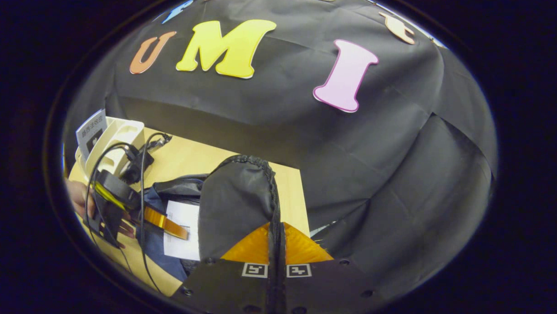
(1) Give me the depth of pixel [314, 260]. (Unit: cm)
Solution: 7.1 cm
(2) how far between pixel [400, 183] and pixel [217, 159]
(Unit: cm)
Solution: 85.4 cm
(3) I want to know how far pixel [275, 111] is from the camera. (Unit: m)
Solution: 0.523 m
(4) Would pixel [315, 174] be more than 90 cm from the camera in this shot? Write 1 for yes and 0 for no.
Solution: 0
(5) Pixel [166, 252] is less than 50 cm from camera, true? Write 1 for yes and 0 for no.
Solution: 1
